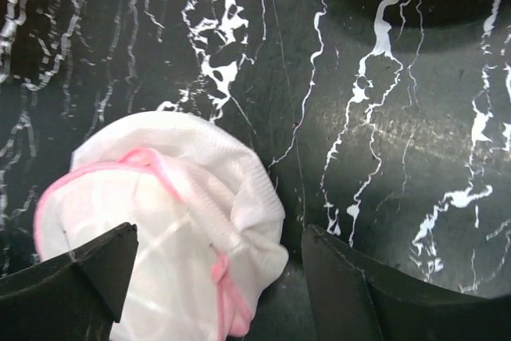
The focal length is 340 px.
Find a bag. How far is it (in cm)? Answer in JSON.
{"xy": [166, 176], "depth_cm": 19.4}
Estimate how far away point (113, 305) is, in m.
0.119
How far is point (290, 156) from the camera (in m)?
0.217
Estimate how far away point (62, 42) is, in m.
0.282
